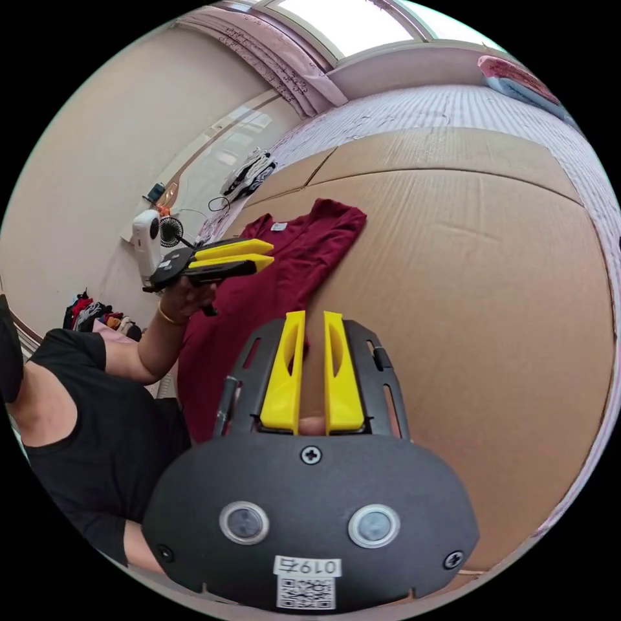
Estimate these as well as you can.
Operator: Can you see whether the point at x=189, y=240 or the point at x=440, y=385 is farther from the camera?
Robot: The point at x=189, y=240 is deeper.
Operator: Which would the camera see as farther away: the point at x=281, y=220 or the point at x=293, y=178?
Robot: The point at x=293, y=178, by depth.
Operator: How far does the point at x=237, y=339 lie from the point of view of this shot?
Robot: Maybe 44.8 centimeters.
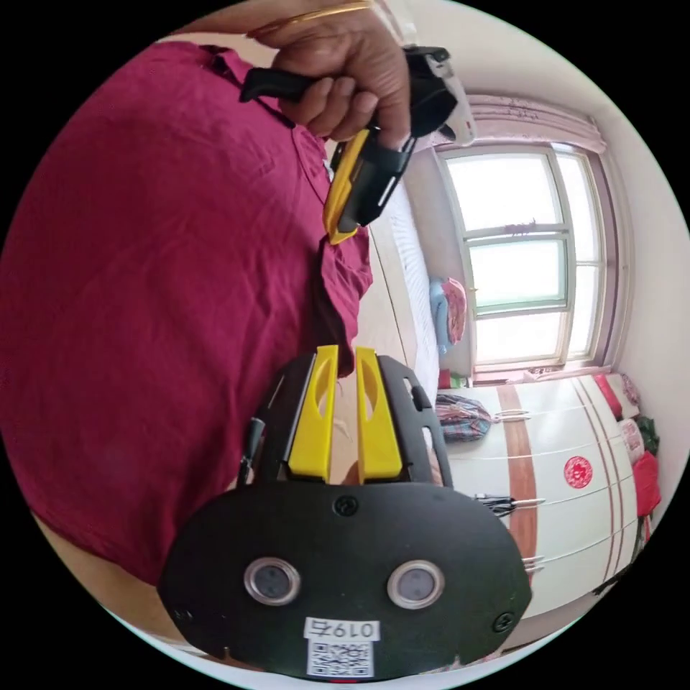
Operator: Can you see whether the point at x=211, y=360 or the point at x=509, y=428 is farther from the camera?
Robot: The point at x=509, y=428 is deeper.
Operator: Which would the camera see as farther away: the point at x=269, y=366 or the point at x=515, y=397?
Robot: The point at x=515, y=397, by depth.
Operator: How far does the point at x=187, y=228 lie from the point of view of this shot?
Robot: Maybe 14.4 centimeters.
